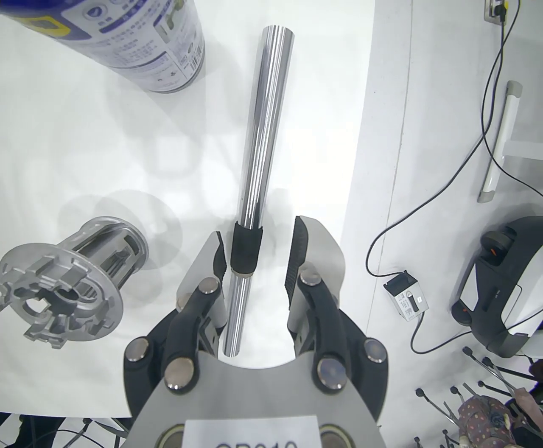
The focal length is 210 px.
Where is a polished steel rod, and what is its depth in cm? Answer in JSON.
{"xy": [265, 127], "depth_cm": 11.5}
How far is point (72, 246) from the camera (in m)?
0.102
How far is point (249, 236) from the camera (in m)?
0.135
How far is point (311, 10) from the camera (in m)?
0.102
